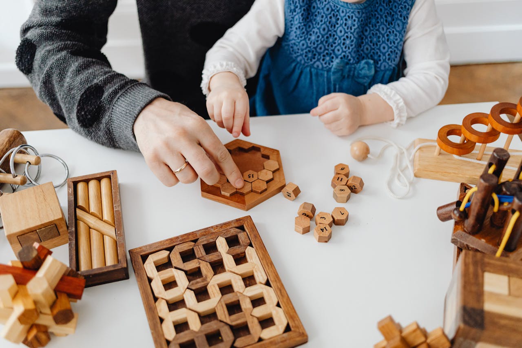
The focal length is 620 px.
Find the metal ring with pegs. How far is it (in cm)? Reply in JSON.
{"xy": [52, 156], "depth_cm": 87.9}
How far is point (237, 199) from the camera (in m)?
0.83
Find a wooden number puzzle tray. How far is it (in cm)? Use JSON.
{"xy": [215, 290], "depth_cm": 72.6}
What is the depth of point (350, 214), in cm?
82.0
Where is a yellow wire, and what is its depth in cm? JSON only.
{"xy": [507, 233], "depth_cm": 69.8}
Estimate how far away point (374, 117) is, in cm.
95.2
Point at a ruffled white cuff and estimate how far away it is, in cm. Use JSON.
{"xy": [220, 69], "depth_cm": 98.7}
